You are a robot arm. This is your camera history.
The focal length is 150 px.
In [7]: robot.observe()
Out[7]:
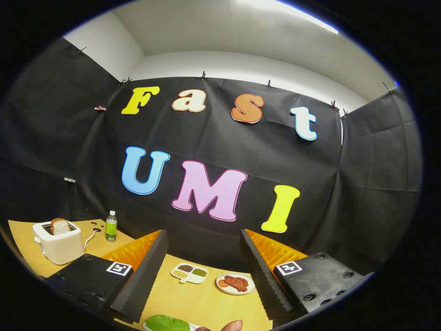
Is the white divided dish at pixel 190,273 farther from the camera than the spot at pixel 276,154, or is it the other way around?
spot at pixel 276,154

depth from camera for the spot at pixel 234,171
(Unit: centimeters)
75

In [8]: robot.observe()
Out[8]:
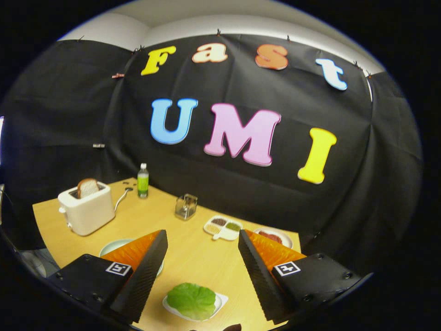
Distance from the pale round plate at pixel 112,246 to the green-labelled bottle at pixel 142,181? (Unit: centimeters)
44

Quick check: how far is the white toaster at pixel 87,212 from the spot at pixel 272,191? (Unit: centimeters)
80

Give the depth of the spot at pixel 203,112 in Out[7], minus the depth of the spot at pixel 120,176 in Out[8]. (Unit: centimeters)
-16

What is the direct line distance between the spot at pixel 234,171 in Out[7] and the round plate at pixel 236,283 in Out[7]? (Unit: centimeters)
62

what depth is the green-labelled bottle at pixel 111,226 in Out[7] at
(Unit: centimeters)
56

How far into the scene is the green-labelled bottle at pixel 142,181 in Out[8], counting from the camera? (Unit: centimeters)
71

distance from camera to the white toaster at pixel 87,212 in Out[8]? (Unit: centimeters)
32

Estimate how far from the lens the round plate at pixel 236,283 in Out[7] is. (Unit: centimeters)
45

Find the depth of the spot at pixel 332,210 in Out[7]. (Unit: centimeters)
66

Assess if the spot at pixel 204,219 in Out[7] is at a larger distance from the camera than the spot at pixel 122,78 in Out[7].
No.

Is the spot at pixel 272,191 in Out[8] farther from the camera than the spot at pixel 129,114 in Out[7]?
No.

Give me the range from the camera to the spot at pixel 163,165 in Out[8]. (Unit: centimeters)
86

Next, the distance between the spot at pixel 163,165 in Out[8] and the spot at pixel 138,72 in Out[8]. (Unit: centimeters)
87

